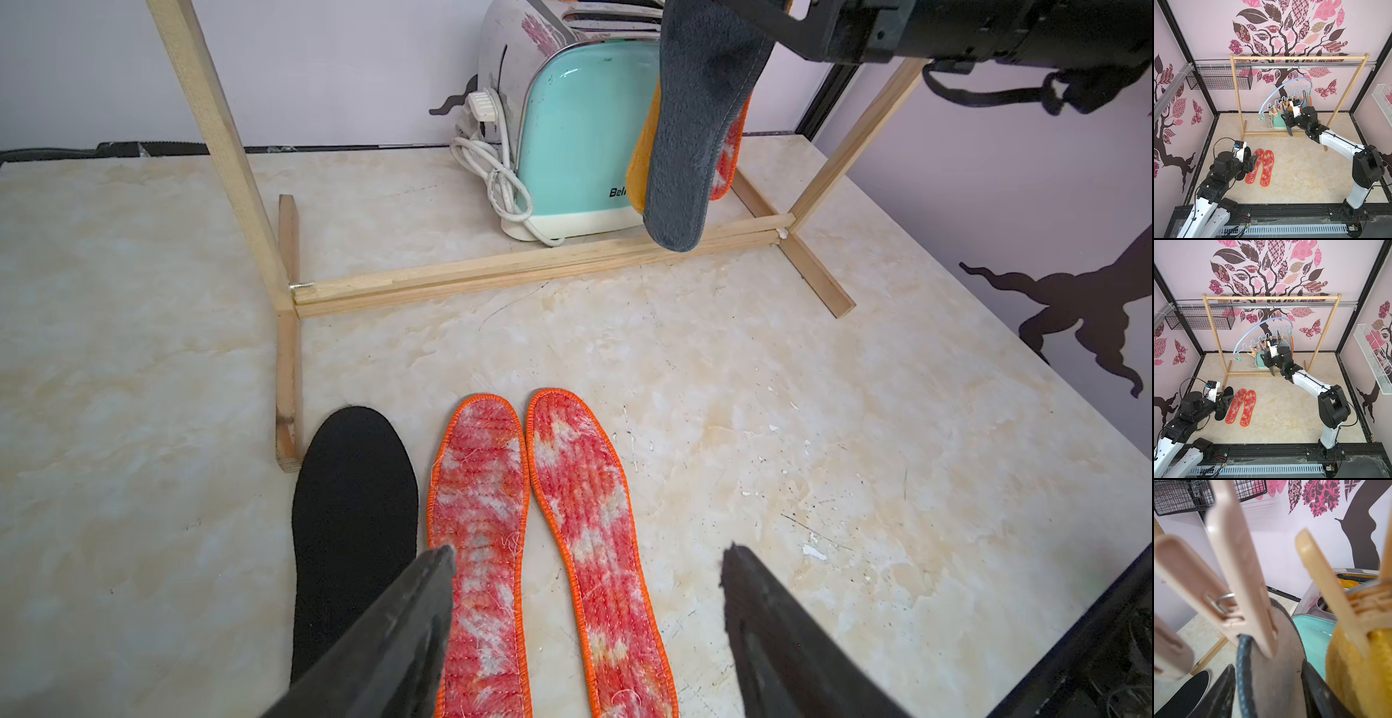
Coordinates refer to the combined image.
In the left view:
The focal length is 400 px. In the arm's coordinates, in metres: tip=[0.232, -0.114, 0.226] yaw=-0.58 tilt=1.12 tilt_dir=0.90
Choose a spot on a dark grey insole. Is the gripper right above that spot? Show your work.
Dark grey insole: pixel (691, 142)
Where the gripper would land: (523, 631)
Gap right in the image ≈ 0.097 m
Gap up in the image ≈ 0.290 m
Image right, in the arm's axes = (cos(yaw), sin(yaw)) = (cos(-0.58), sin(-0.58)) = (0.836, -0.548)
Image up, in the arm's axes = (-sin(yaw), cos(yaw)) = (0.548, 0.836)
Move = gap right × image right + gap up × image up = 0.097 × (0.836, -0.548) + 0.290 × (0.548, 0.836) = (0.240, 0.189) m
Goal = tip + move = (0.232, -0.114) + (0.240, 0.189) = (0.472, 0.075) m
Length of the move = √(0.240² + 0.189²) = 0.305 m
Lined up (within 0.02 m)? 0.305 ≥ 0.02, so no
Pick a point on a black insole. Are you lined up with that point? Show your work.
Black insole: pixel (355, 516)
Where the gripper would land: (523, 631)
Gap right in the image ≈ -0.122 m
Gap up in the image ≈ 0.061 m
Image right, in the arm's axes = (cos(yaw), sin(yaw)) = (cos(-0.58), sin(-0.58)) = (0.836, -0.548)
Image up, in the arm's axes = (-sin(yaw), cos(yaw)) = (0.548, 0.836)
Move = gap right × image right + gap up × image up = -0.122 × (0.836, -0.548) + 0.061 × (0.548, 0.836) = (-0.069, 0.118) m
Goal = tip + move = (0.232, -0.114) + (-0.069, 0.118) = (0.163, 0.004) m
Length of the move = √((-0.069)² + 0.118²) = 0.137 m
Lined up (within 0.02 m)? 0.137 ≥ 0.02, so no
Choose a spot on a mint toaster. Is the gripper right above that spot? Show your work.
Mint toaster: pixel (580, 123)
Where the gripper would land: (523, 631)
Gap right in the image ≈ 0.014 m
Gap up in the image ≈ 0.368 m
Image right, in the arm's axes = (cos(yaw), sin(yaw)) = (cos(-0.58), sin(-0.58)) = (0.836, -0.548)
Image up, in the arm's axes = (-sin(yaw), cos(yaw)) = (0.548, 0.836)
Move = gap right × image right + gap up × image up = 0.014 × (0.836, -0.548) + 0.368 × (0.548, 0.836) = (0.213, 0.300) m
Goal = tip + move = (0.232, -0.114) + (0.213, 0.300) = (0.445, 0.186) m
Length of the move = √(0.213² + 0.300²) = 0.368 m
Lined up (within 0.02 m)? 0.368 ≥ 0.02, so no
